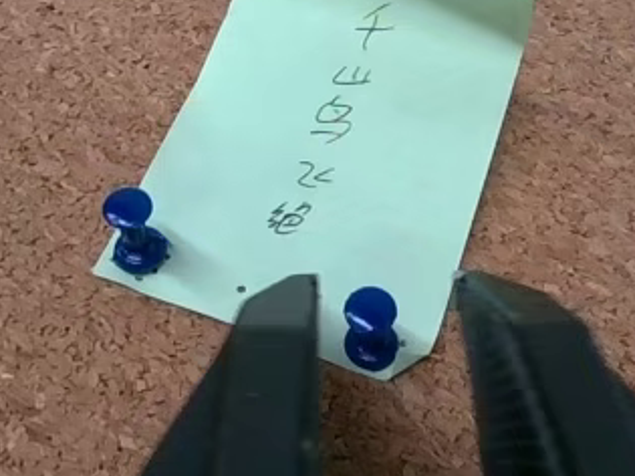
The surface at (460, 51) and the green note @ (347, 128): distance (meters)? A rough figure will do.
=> 0.03 meters or so.
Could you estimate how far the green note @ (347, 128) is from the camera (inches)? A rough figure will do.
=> About 6 inches from the camera.
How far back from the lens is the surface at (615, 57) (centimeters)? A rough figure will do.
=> Maybe 16 centimeters.
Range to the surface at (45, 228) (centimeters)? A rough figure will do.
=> Maybe 13 centimeters.
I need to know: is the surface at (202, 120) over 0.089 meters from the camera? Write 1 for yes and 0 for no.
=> 1
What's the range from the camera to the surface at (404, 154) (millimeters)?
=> It's about 141 millimeters away.
